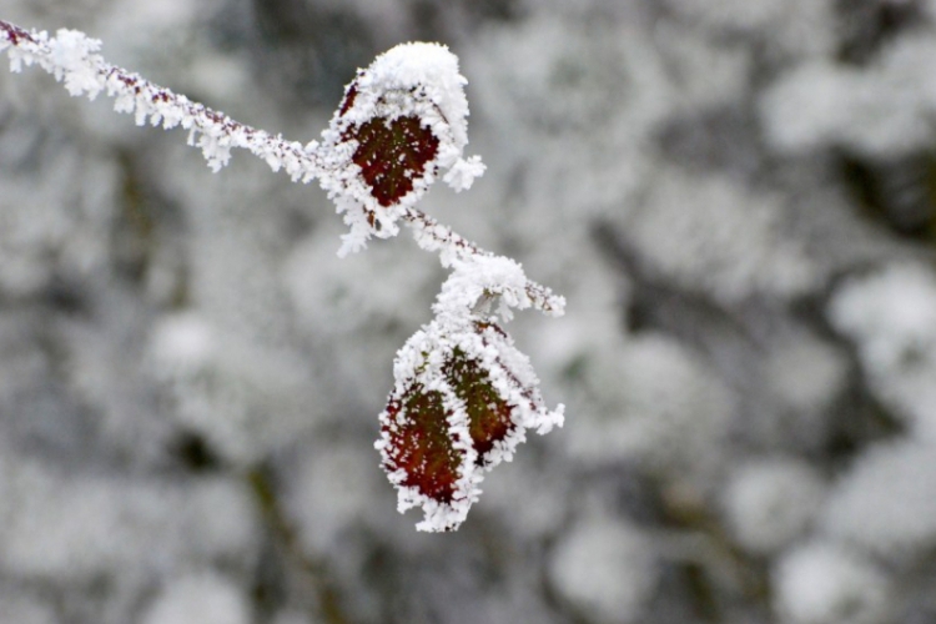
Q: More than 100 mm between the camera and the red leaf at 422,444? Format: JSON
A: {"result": true}
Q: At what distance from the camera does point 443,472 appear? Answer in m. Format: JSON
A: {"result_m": 0.250}
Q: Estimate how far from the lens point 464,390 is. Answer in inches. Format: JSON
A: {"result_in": 9.9}
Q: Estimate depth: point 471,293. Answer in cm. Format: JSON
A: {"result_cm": 26.0}
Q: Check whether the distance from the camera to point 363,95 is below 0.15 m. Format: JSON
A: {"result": false}
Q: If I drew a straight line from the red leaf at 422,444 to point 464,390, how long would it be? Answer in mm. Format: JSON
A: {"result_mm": 14}
